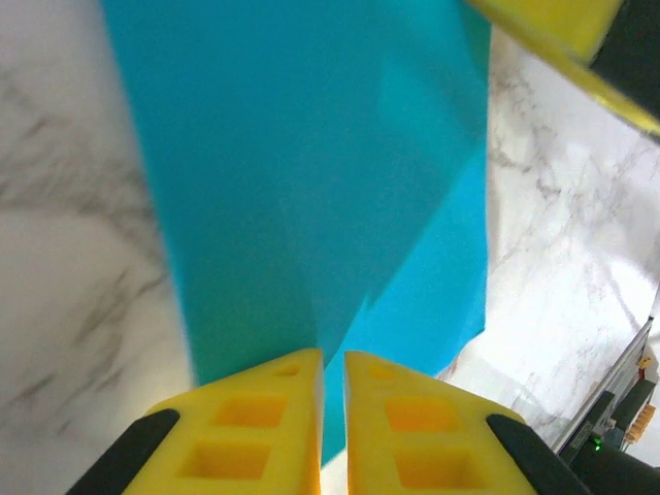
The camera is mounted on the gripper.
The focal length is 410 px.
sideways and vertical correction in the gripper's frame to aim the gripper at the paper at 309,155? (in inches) left: 0.2 in / up: 2.0 in
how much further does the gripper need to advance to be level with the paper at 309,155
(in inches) 0.3 in
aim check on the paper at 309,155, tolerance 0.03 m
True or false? false
